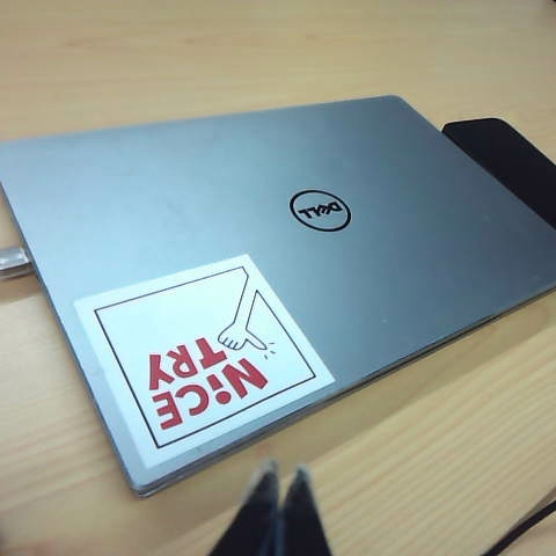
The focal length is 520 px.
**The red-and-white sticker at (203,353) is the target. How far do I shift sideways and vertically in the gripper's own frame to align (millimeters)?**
52 left, 68 down

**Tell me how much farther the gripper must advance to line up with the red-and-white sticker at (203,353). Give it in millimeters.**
129

